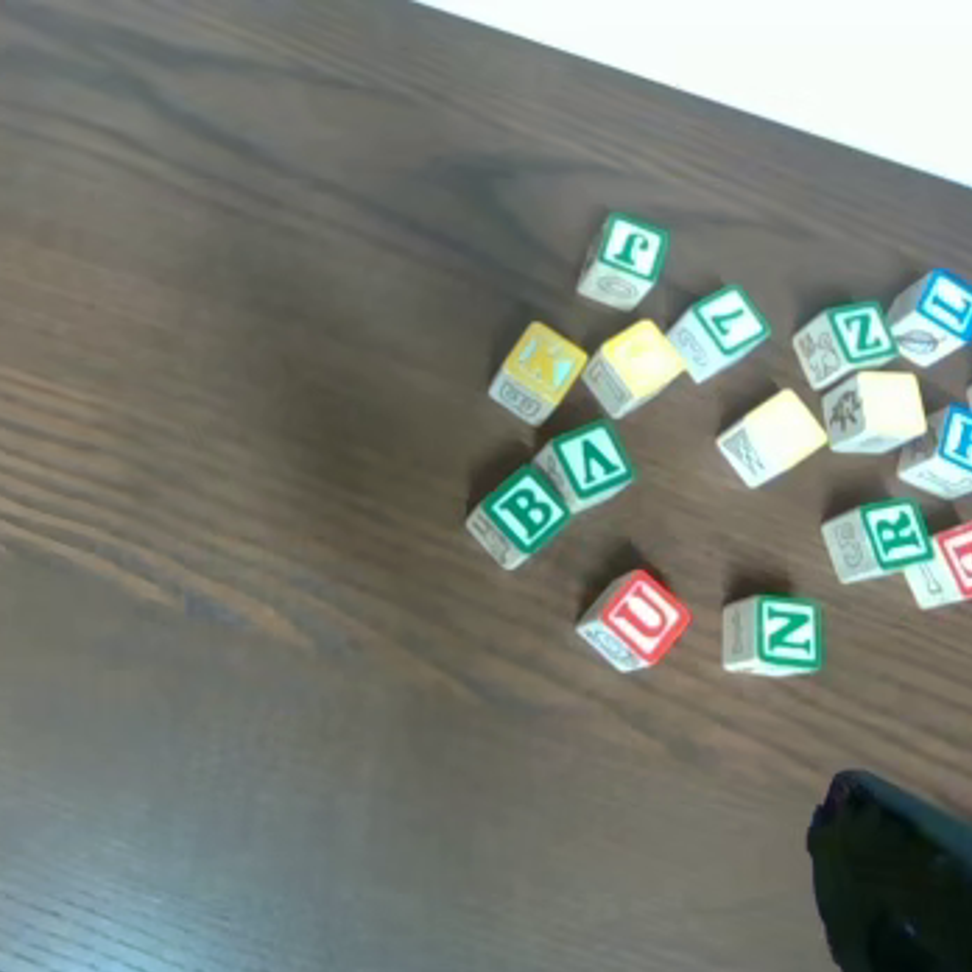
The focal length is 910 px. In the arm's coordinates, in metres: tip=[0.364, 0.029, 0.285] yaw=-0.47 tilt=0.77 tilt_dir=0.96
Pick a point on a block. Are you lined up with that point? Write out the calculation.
Block: pixel (546, 361)
Where the gripper would land if lowered vertically: (270, 800)
Error right in the image ≈ 0.113 m
Error up in the image ≈ 0.189 m
Image right, in the arm's axes = (cos(yaw), sin(yaw)) = (cos(-0.47), sin(-0.47)) = (0.892, -0.453)
Image up, in the arm's axes = (-sin(yaw), cos(yaw)) = (0.453, 0.892)
Move = error right * image right + error up * image up = 0.113 * (0.892, -0.453) + 0.189 * (0.453, 0.892) = (0.186, 0.117) m
Target = tip + move = (0.364, 0.029) + (0.186, 0.117) = (0.550, 0.146) m
Distance to move = sqrt(0.186^2 + 0.117^2) = 0.220 m
Lined up (within 0.02 m)? 0.220 >= 0.02, so no
